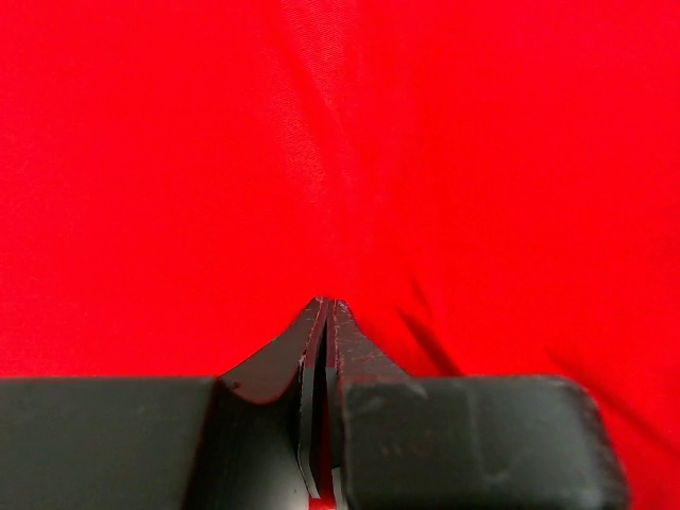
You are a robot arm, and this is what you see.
[request] Tell me how far into the scene the point at (215, 279) sits, measured from the camera. [cm] Digits only.
[reply] 14.9
[request] Tell me how far into the scene the point at (28, 234) sits, measured from the camera. [cm] Digits only.
[reply] 14.4
[request] Tell me how far into the scene the point at (68, 83) sits, measured from the camera. [cm] Digits only.
[reply] 14.4
